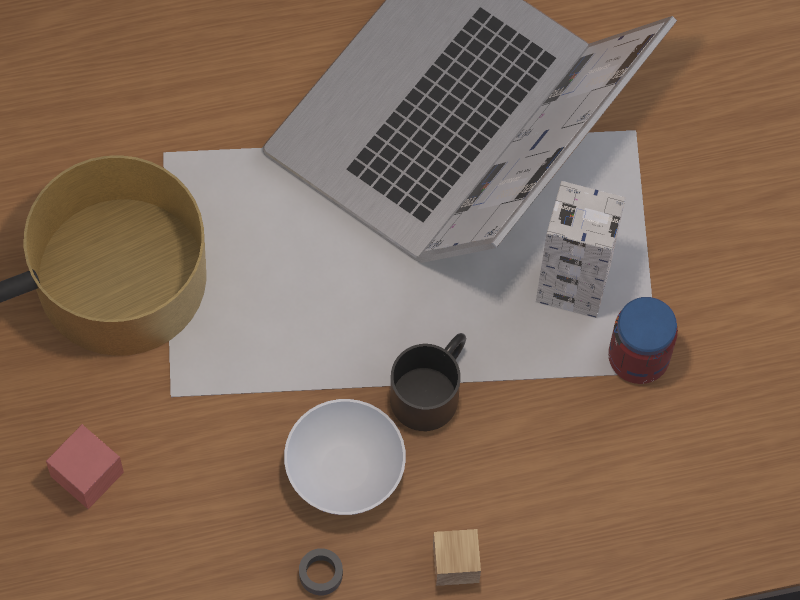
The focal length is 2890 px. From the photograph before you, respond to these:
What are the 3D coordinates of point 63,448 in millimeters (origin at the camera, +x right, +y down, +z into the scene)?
(-369, 163, 3173)

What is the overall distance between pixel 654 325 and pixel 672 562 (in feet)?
0.864

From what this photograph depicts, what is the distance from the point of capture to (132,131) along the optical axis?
11.074 ft

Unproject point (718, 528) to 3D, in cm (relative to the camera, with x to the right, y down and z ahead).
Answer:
(35.4, 25.4, 321.1)

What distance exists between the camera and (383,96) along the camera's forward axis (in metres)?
3.381

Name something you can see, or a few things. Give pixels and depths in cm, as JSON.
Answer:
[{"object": "block", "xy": [85, 466], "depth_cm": 316.6}, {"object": "pot", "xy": [114, 255], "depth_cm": 331.2}]

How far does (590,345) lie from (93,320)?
56.6 cm

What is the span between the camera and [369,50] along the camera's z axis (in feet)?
11.162

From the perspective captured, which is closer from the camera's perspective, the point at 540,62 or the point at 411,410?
the point at 411,410

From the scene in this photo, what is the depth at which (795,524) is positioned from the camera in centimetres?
321.4

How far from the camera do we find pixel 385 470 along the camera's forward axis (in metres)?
3.217

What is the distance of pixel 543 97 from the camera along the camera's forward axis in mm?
3383

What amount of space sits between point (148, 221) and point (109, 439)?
26.5 centimetres

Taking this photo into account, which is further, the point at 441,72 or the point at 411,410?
the point at 441,72

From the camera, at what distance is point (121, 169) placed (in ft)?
10.706

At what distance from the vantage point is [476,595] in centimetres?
317.9

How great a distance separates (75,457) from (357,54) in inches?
23.61
